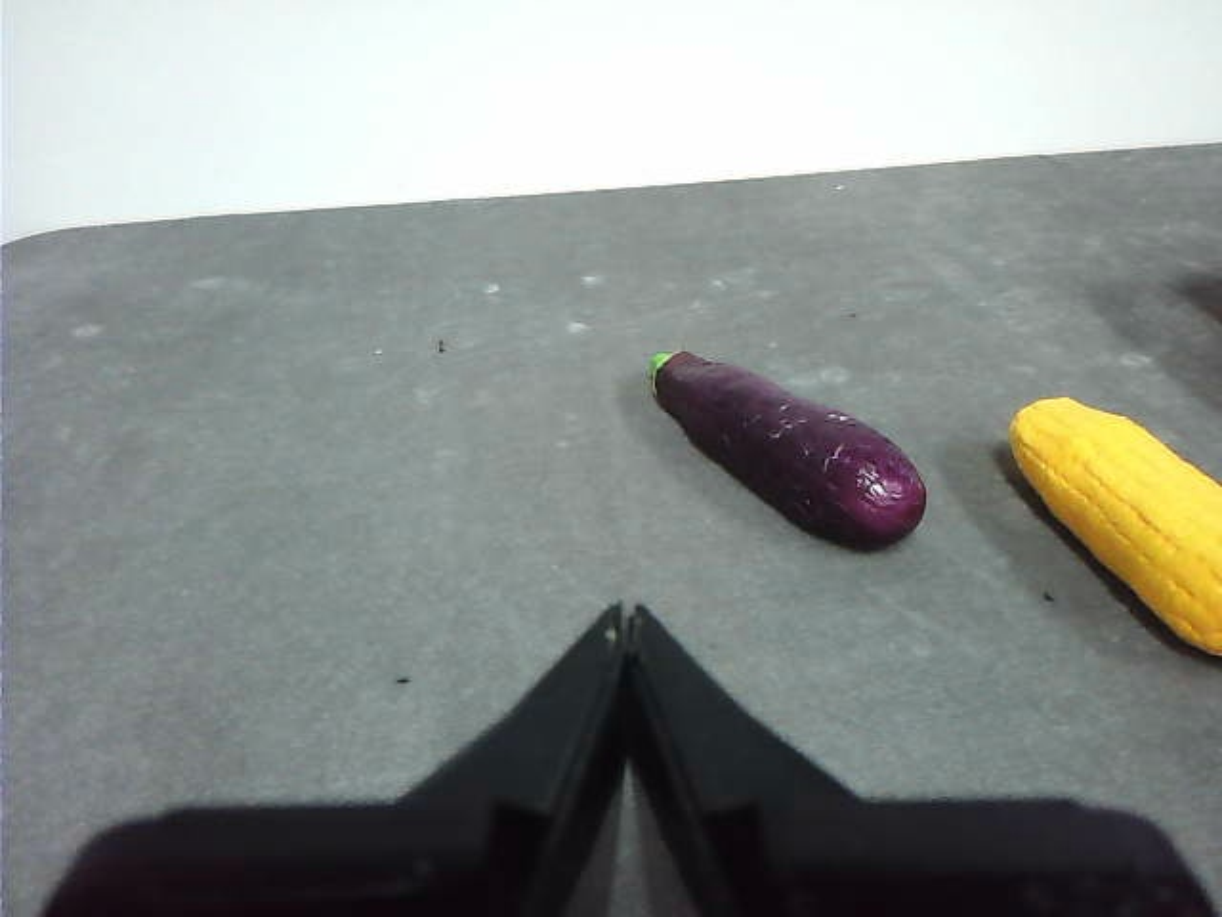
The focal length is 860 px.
gripper opening for the purple eggplant: 1.7 inches.
distance the yellow corn cob at [1127, 512] to the purple eggplant at [793, 449]: 4.4 inches.
